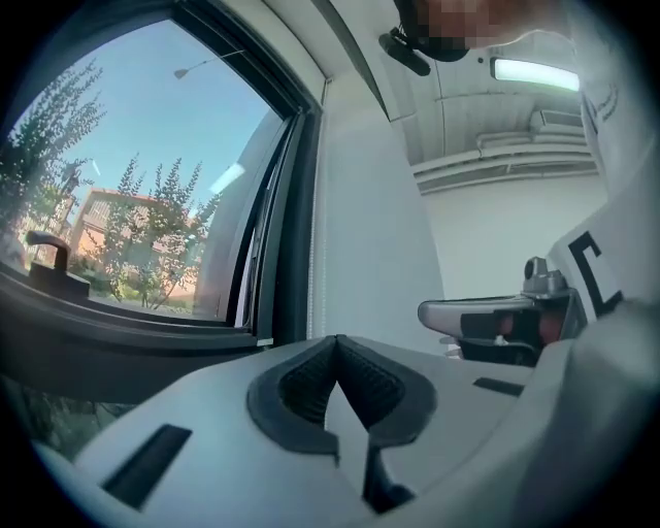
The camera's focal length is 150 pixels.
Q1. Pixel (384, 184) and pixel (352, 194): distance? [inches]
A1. 2.6 in

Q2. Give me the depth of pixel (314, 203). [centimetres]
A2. 35.5 cm

